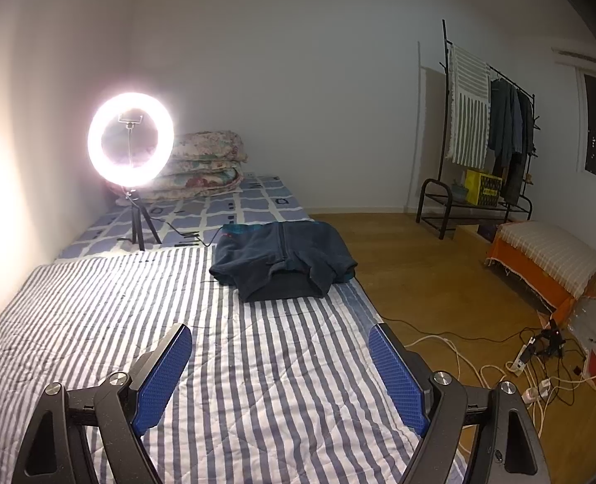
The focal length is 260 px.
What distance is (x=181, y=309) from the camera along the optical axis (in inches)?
17.43

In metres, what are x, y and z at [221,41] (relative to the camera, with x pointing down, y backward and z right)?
(-1.251, -1.183, -0.439)

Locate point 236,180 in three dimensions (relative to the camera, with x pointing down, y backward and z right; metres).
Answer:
(-0.293, -1.168, -0.286)

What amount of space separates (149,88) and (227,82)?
0.494m

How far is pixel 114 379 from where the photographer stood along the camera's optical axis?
0.071 m

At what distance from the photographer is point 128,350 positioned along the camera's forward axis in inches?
12.98

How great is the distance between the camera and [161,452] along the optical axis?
19.3 centimetres

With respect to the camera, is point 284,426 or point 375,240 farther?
point 375,240

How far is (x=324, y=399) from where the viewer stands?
284 mm

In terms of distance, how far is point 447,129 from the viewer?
1473mm

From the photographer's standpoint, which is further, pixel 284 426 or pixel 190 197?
pixel 190 197

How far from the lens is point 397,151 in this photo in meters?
1.793

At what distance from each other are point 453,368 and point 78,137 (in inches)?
66.43

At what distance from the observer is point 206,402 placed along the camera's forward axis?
0.274 m

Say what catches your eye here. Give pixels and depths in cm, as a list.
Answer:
- wooden floor (423, 271): 117.0 cm
- checked sheet (219, 213): 93.4 cm
- striped quilt (244, 375): 32.5 cm

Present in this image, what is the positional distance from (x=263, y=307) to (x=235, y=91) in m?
1.417

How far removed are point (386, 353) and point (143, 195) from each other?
1246mm
